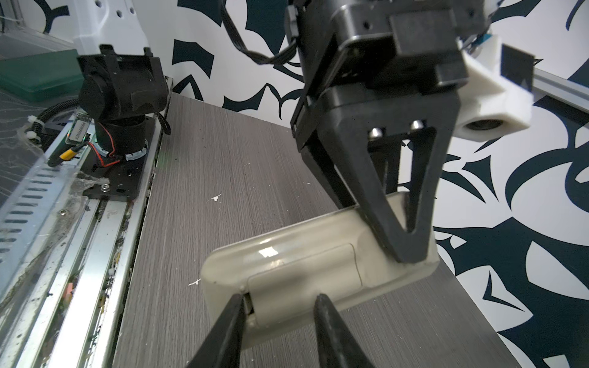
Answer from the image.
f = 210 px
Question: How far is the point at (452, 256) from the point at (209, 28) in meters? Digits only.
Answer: 0.873

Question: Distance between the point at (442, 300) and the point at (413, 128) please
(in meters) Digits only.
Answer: 0.527

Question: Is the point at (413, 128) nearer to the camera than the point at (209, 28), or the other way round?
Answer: point at (413, 128)

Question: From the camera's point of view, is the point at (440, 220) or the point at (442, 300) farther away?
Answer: point at (440, 220)

